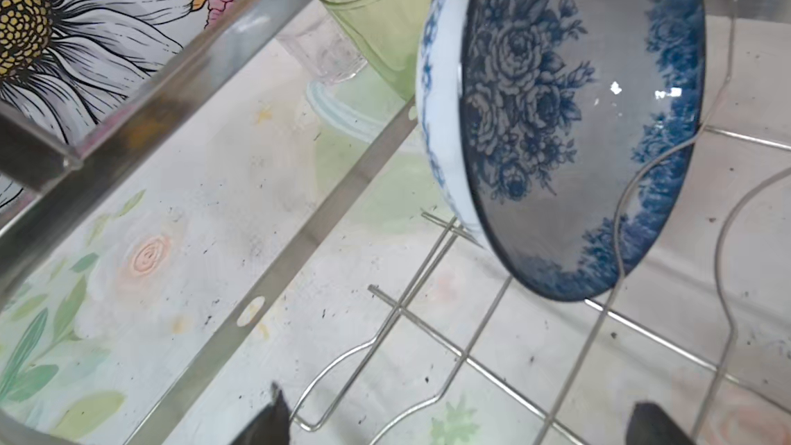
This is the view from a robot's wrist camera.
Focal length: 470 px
(1) Fingertips to the blue-and-white bowl at <556, 69>: how far?
Solution: Roughly 13.0 centimeters.
